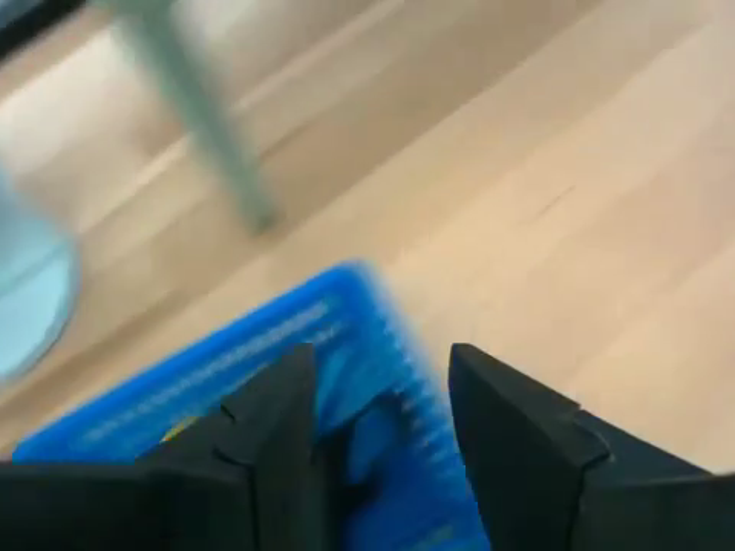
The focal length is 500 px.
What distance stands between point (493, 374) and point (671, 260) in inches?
7.63

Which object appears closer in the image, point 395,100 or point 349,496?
point 349,496

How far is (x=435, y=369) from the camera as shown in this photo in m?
0.232

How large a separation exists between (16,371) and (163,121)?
0.533 feet

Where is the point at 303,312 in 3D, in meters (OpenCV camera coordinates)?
(-0.026, 0.015, 0.198)

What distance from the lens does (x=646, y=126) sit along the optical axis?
26.6 cm

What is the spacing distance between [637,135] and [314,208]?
17.2 centimetres

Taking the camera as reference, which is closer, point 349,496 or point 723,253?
point 349,496

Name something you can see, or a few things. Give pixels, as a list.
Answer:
- blue basket (238,381)

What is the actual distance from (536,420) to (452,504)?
153mm

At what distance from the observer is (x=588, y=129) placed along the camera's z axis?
268mm

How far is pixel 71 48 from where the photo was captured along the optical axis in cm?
32.1

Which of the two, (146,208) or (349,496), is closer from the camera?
(349,496)

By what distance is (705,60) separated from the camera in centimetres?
27.7

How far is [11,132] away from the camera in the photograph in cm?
30.1

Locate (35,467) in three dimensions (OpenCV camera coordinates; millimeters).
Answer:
(-24, 14, 34)

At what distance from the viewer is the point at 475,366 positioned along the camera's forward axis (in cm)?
9.4

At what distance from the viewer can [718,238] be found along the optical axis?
0.797ft
